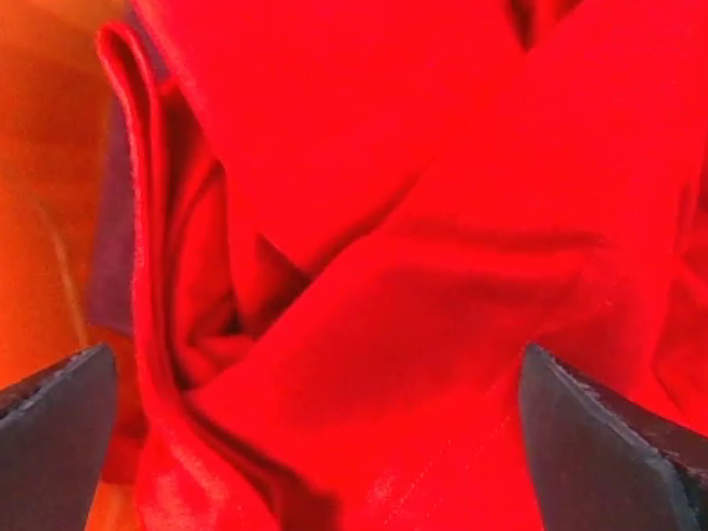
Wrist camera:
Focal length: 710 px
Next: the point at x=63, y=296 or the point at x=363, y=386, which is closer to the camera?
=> The point at x=363, y=386.
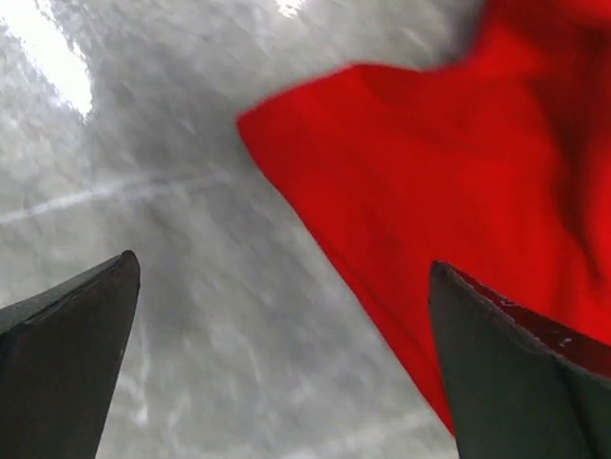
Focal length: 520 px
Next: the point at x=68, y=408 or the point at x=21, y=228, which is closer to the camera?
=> The point at x=68, y=408.
